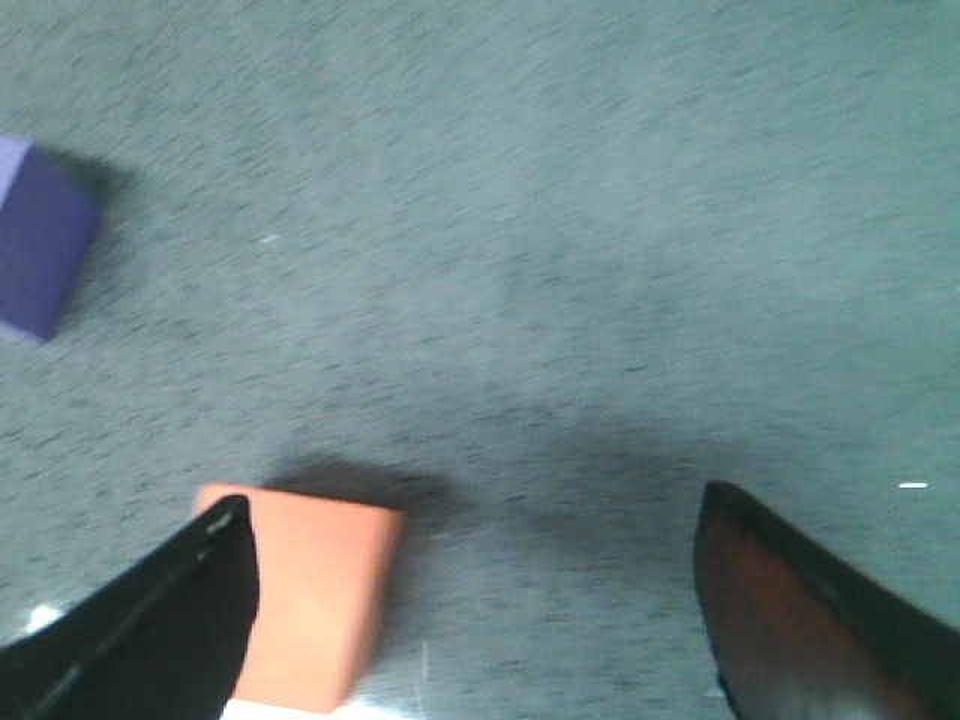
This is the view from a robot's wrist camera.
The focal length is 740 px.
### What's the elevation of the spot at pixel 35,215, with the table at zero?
Its height is 4 cm.

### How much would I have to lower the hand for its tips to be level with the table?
The drop is 18 cm.

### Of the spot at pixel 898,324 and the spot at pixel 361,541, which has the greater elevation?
It's the spot at pixel 361,541.

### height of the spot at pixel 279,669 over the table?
Its height is 6 cm.

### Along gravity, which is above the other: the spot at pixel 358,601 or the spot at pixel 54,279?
The spot at pixel 358,601 is higher.

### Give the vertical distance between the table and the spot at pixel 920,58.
Its height is 0 cm.

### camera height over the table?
It's 30 cm up.

